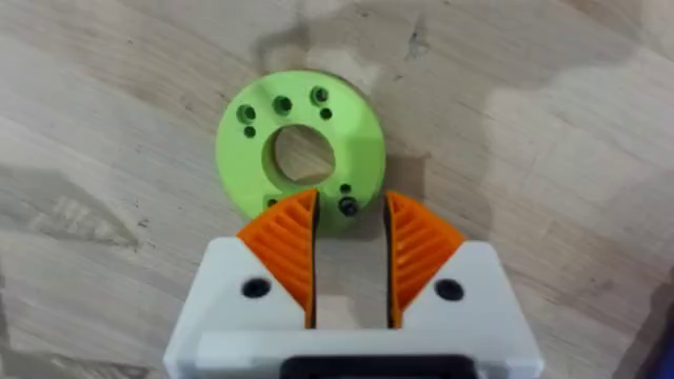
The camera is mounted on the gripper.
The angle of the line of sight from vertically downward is 19°.
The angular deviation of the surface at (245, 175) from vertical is 88°.
